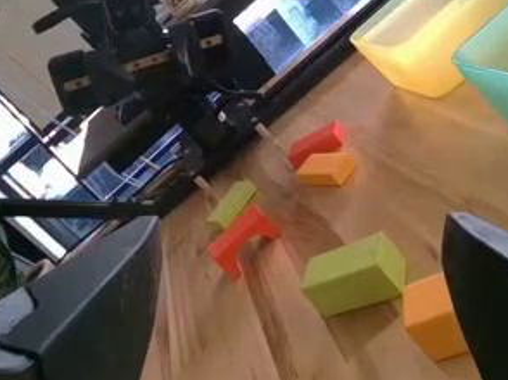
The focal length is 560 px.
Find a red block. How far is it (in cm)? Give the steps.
Position in the image: (253, 225)
Endpoints: (220, 264), (267, 218)
Apparent size = sqrt((267 - 220)^2 + (264 - 218)^2) = 66 px
True size ≈ 6.2 cm
Depth = focal length * true size / apparent size = 560 * 6.2 / 66 = 52.6 cm
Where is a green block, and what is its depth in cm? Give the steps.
Position in the image: (353, 278)
Endpoints: (307, 296), (403, 258)
Apparent size = sqrt((403 - 307)^2 + (296 - 258)^2) = 103 px
True size ≈ 6.7 cm
Depth = focal length * true size / apparent size = 560 * 6.7 / 103 = 36.4 cm
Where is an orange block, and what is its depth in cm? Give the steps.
Position in the image: (434, 329)
Endpoints: (418, 282), (443, 359)
Apparent size = sqrt((443 - 418)^2 + (359 - 282)^2) = 81 px
True size ≈ 4.0 cm
Depth = focal length * true size / apparent size = 560 * 4.0 / 81 = 27.7 cm
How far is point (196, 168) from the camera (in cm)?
76.2
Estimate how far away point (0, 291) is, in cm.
66.3
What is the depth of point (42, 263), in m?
0.707
